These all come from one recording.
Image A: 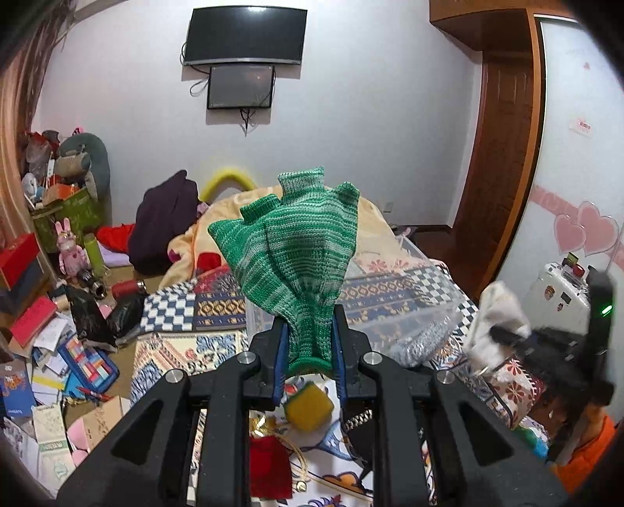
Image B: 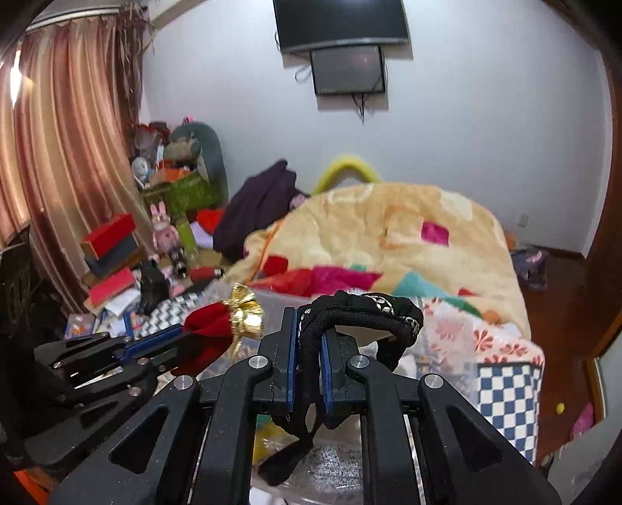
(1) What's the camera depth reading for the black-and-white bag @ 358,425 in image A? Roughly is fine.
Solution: Depth: 17 cm.
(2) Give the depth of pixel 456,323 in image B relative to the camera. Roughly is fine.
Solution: 28 cm, roughly.
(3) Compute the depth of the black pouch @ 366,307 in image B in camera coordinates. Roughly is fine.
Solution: It's 11 cm away.
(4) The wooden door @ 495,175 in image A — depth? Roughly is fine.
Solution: Approximately 161 cm.
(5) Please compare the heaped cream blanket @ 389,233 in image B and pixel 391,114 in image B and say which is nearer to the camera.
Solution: Looks like the heaped cream blanket @ 389,233 in image B.
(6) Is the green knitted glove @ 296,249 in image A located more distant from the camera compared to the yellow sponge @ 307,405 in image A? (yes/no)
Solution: No.
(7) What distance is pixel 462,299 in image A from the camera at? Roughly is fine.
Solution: Around 25 cm.
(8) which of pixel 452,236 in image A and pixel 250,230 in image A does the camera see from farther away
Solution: That would be pixel 452,236 in image A.
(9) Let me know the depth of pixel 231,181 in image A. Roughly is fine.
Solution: About 149 cm from the camera.
